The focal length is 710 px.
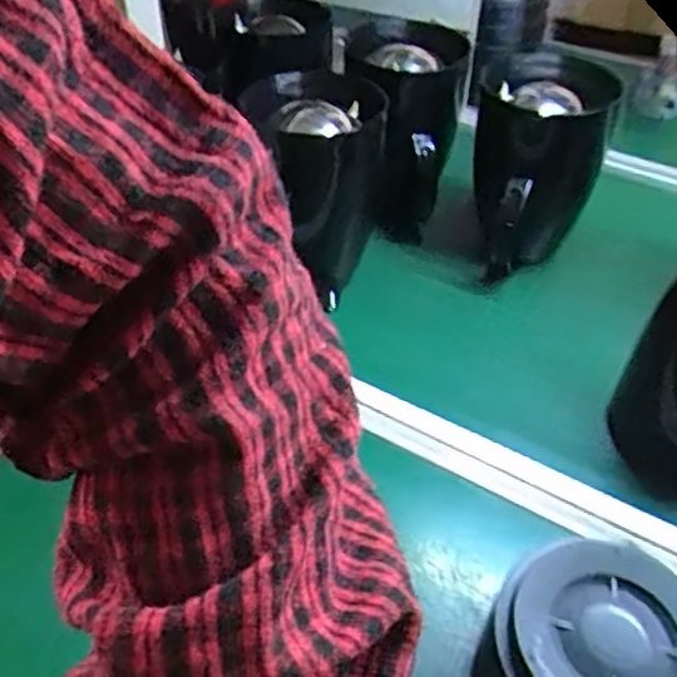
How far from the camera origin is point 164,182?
18.6 cm

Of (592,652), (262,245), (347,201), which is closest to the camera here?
(262,245)

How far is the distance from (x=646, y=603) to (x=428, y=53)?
1.772 feet

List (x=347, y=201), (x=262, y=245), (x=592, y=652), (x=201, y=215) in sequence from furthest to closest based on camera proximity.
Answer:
1. (x=347, y=201)
2. (x=592, y=652)
3. (x=262, y=245)
4. (x=201, y=215)

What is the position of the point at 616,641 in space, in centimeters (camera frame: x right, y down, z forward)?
(14.9, 16.2, 38.3)

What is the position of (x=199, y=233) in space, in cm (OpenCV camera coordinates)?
(-3.5, -2.7, 18.2)

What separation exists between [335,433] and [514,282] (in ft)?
1.78

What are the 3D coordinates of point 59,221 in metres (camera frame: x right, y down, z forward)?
(-0.067, -0.028, 0.172)

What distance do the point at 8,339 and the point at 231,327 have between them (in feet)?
0.18

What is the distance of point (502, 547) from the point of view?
1.674 ft

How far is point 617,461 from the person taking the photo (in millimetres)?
583

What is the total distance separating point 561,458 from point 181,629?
1.579 ft

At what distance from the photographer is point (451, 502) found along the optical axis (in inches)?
21.19

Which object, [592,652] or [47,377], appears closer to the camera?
[47,377]

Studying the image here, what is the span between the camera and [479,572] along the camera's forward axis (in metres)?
0.50

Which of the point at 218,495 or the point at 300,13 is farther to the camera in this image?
the point at 300,13

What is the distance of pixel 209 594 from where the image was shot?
18.2cm

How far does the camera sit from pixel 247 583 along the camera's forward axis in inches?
7.19

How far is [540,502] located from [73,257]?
0.44 meters

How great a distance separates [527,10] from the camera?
2.871 ft

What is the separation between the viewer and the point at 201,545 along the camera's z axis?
18.9 centimetres

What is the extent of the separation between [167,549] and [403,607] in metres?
0.07

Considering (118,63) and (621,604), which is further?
(621,604)
